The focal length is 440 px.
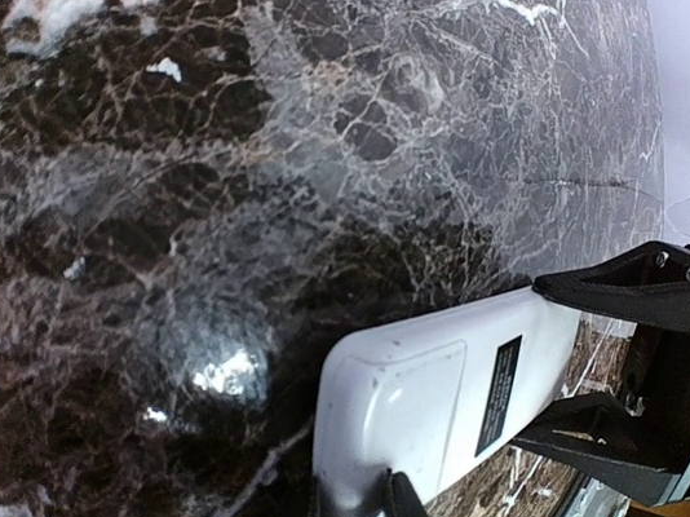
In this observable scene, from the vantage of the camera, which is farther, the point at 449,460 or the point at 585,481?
the point at 585,481

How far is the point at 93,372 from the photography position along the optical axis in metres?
0.062

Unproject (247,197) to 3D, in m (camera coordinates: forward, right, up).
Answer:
(0.079, -0.018, 0.011)

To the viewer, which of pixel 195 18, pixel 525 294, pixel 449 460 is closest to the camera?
pixel 195 18

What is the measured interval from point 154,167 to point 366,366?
0.178ft

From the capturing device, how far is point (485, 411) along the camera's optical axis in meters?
0.123

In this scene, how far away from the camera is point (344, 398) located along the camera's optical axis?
0.282 feet

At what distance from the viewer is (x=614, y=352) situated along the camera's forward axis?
13.07 inches

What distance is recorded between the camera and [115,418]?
2.57 inches

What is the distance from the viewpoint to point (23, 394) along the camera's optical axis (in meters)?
0.054

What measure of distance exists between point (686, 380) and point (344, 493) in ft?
0.501

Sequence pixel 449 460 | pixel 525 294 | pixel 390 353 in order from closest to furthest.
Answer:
pixel 390 353 < pixel 449 460 < pixel 525 294

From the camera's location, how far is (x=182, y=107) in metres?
0.068

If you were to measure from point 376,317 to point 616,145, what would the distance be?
0.258 m

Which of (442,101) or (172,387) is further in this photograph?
(442,101)

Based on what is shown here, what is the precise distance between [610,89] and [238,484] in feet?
0.993

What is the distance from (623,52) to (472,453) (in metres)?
0.325

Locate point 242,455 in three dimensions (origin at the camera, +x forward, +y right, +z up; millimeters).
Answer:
(85, -21, -41)

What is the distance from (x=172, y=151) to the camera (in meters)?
0.068

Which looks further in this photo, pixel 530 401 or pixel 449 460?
pixel 530 401

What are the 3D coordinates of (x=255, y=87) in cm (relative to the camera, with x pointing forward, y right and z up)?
(7.6, -1.6, 3.1)

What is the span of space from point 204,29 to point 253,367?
0.064m

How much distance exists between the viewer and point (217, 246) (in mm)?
76
